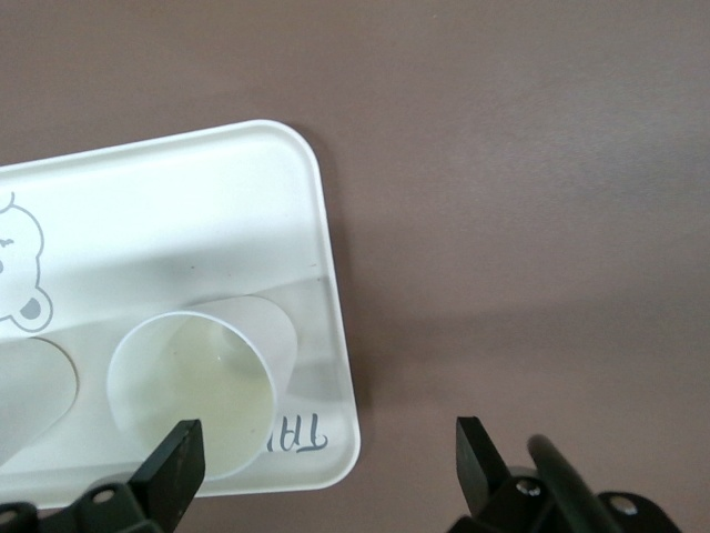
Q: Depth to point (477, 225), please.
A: 24.5 centimeters
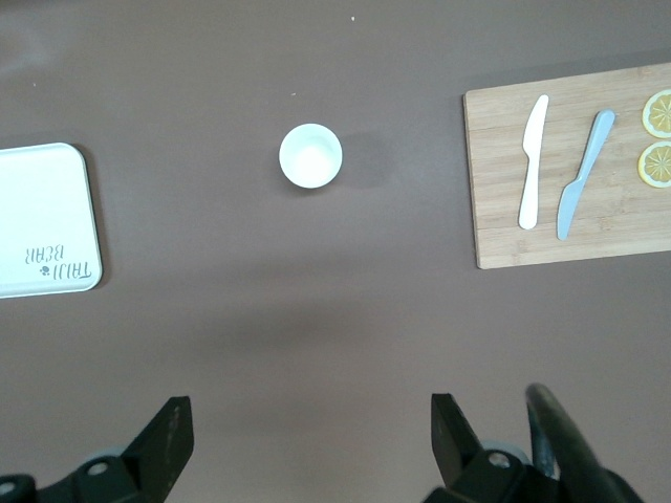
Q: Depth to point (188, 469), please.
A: 63.5 centimeters
